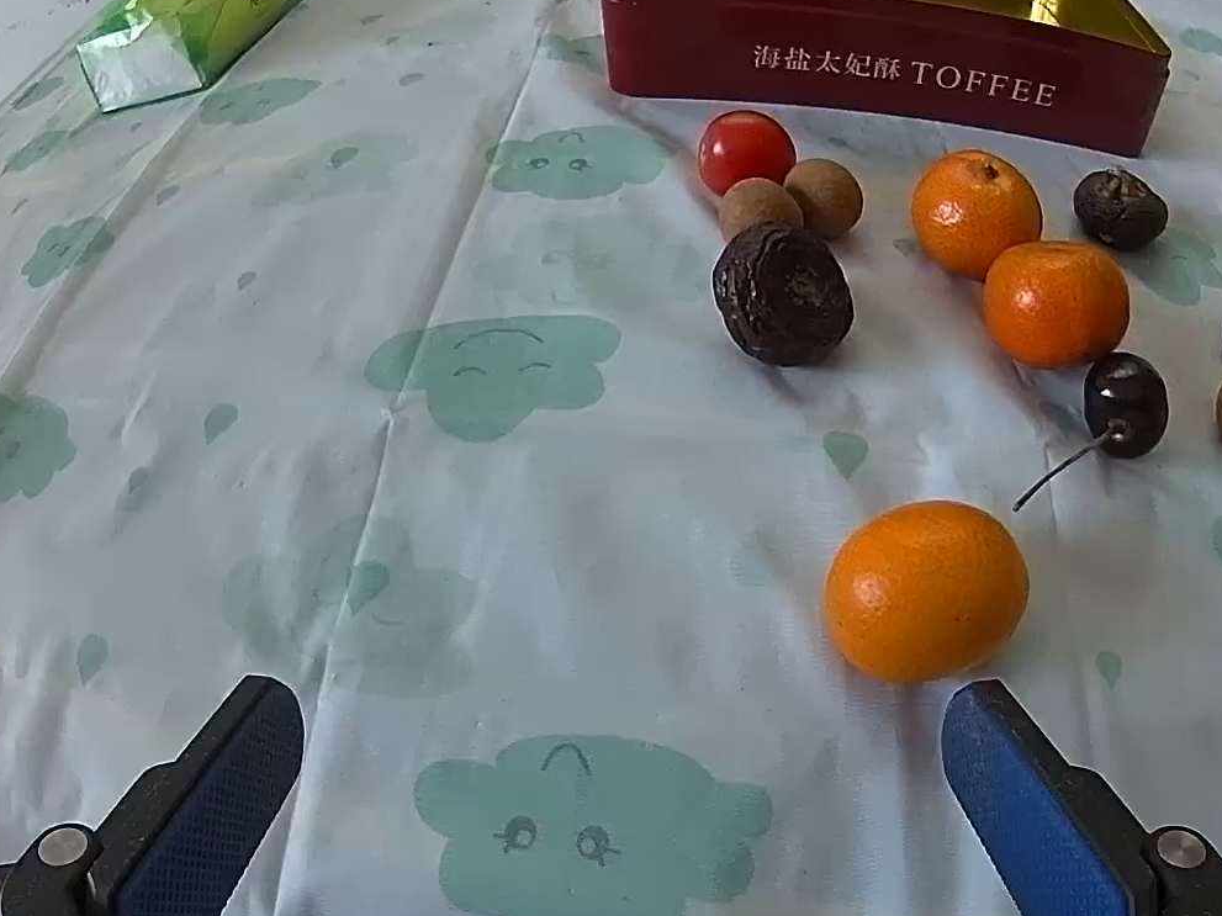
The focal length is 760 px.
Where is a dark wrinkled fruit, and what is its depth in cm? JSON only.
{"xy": [777, 280], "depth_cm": 18.1}
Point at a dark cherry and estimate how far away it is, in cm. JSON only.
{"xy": [1126, 408], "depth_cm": 16.0}
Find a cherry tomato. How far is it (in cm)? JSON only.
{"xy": [742, 147], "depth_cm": 21.7}
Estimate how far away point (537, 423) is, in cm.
19.2
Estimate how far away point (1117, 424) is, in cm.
16.2
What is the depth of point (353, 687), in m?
0.156
